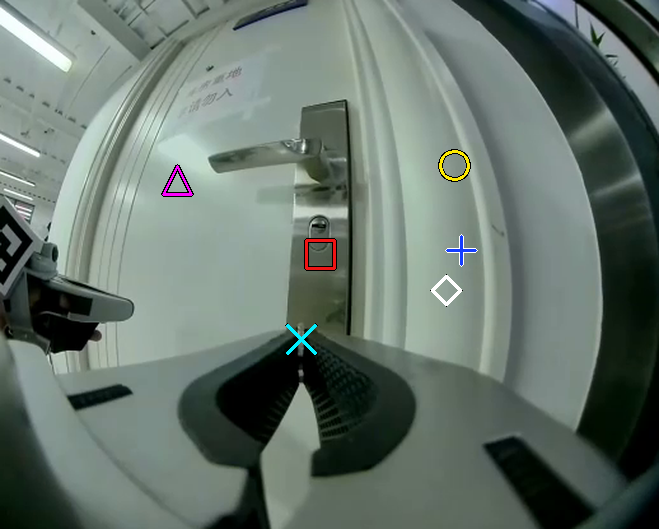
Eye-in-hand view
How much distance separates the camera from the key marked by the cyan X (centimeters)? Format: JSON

{"result_cm": 8.8}

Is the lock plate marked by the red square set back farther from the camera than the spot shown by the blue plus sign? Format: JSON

{"result": true}

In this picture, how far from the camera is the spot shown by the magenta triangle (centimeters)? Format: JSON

{"result_cm": 27.9}

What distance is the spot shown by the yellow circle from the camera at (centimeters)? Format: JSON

{"result_cm": 15.3}

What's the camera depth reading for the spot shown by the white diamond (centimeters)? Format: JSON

{"result_cm": 15.3}

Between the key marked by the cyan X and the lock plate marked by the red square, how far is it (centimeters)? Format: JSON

{"result_cm": 13.2}

